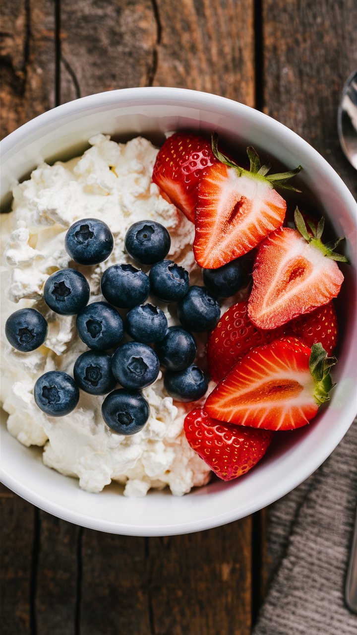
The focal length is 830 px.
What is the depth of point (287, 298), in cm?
26.8
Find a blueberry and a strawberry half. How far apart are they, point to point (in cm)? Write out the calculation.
Blueberry: at (99, 326), depth ≈ 25.7 cm
Strawberry half: at (236, 208), depth ≈ 27.0 cm
Gap in the image plane ≈ 5.8 cm
Depth gap = 27.0 - 25.7 = 1.3 cm
Straight-line distance = √(gap in the image plane² + depth gap²) = √(5.8² + 1.3²) = 5.9 cm
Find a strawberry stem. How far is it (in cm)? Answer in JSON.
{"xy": [256, 167], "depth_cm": 26.8}
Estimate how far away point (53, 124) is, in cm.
26.7
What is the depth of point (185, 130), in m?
0.281
